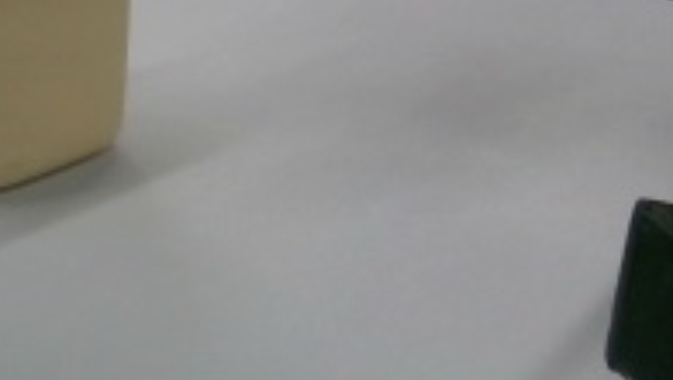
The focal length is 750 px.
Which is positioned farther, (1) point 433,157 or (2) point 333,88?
(2) point 333,88

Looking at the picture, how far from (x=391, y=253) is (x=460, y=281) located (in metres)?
0.03

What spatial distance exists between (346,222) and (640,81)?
0.25 m

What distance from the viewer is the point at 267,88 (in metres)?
0.39

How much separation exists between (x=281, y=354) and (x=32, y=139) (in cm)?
12.3

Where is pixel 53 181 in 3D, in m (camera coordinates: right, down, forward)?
(-0.114, -0.003, 0.287)

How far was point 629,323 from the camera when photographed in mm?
87

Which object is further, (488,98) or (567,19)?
(567,19)

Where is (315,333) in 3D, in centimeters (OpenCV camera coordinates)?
(-0.8, 4.7, 24.8)

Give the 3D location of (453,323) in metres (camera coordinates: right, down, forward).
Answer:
(0.038, 0.045, 0.265)

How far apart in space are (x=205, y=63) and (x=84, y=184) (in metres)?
0.13

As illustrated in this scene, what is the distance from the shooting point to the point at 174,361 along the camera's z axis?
22.4 cm

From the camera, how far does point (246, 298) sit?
255 millimetres

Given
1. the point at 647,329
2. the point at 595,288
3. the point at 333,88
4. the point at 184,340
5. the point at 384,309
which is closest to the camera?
the point at 647,329

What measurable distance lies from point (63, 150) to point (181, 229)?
0.06 meters

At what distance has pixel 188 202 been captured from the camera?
29.5 cm

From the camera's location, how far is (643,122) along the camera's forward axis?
43.0 cm

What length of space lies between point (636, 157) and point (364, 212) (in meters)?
0.16

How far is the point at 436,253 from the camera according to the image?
298 millimetres

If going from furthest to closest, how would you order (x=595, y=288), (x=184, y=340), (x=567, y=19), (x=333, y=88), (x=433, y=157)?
(x=567, y=19)
(x=333, y=88)
(x=433, y=157)
(x=595, y=288)
(x=184, y=340)

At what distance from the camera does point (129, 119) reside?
1.114ft

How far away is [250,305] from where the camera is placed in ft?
0.83

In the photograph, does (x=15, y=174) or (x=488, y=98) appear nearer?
(x=15, y=174)
